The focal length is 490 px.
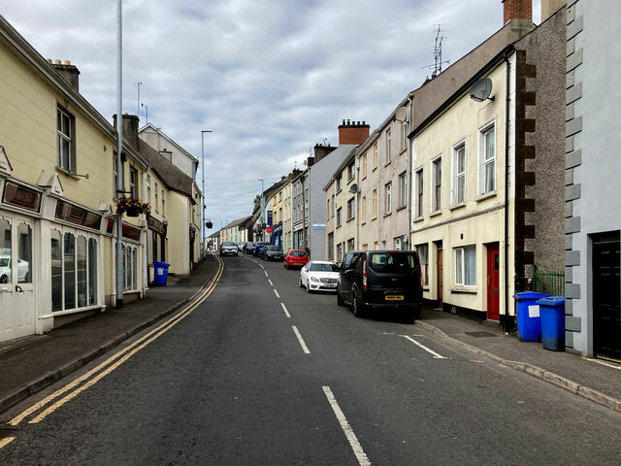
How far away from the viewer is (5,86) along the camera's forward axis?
376 inches

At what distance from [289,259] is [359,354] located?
3046cm

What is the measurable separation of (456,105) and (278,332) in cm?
955

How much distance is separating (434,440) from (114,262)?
14.6 meters

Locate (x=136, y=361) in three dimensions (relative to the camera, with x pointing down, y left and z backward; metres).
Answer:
(2.22, 3.00, -8.45)

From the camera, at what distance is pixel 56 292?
469 inches

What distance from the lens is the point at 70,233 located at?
13016 millimetres

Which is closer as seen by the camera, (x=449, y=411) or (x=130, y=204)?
(x=449, y=411)

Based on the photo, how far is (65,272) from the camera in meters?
12.6

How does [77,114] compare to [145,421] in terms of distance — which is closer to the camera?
[145,421]

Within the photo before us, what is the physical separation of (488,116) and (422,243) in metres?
6.62

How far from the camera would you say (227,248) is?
204ft

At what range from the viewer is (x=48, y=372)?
7195 millimetres

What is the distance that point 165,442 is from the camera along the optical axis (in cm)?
471

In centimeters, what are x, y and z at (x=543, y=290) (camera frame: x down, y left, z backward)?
(140, -566, -1191)

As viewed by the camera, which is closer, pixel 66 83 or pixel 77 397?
pixel 77 397

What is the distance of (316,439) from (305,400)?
135 cm

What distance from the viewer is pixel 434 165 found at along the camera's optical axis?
1833 cm

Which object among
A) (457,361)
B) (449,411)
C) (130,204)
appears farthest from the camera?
(130,204)

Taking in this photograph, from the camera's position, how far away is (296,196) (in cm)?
5734

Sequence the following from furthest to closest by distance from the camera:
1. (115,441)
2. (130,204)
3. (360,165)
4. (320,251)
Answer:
(320,251), (360,165), (130,204), (115,441)

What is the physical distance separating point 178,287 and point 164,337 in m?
14.9

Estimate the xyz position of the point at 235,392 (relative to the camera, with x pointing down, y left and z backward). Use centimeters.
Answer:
(211, 99, -647)
